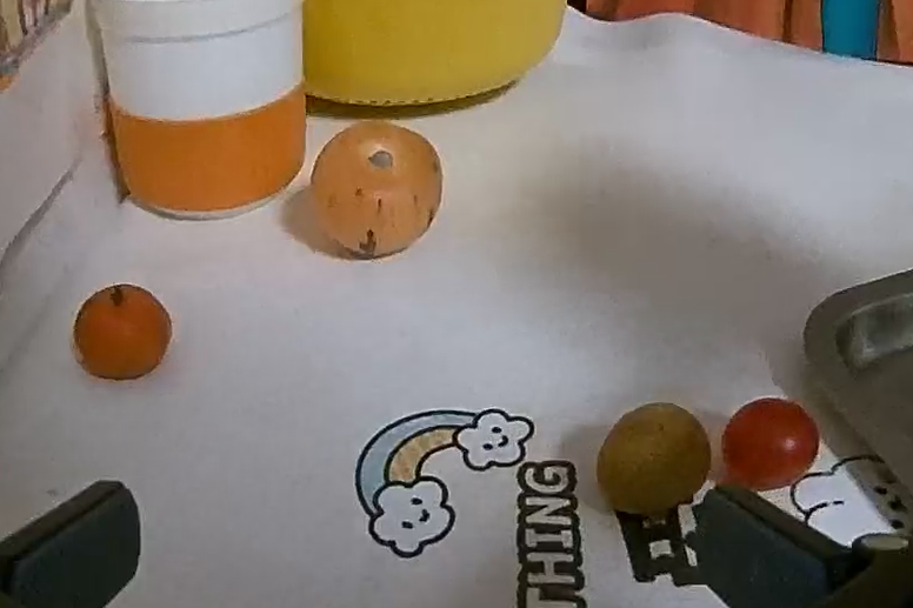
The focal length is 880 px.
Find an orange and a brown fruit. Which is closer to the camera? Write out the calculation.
Orange: pixel (125, 332), depth ~ 24.1 cm
Brown fruit: pixel (380, 172), depth ~ 28.9 cm
Depths: 24.1 < 28.9
Answer: orange
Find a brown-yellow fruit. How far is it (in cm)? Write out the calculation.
Pixel: (654, 459)
Edges: (654, 403), (654, 515)
Span in the image = 515 - 403 = 112 px
Physical span ~ 2.7 cm
Depth = focal length * physical span / span in the image = 880 * 2.7 / 112 = 21.2 cm
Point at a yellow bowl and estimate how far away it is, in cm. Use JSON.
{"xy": [419, 13], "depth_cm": 35.6}
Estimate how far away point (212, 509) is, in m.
0.206
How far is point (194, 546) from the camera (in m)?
0.196
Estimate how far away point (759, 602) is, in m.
0.117
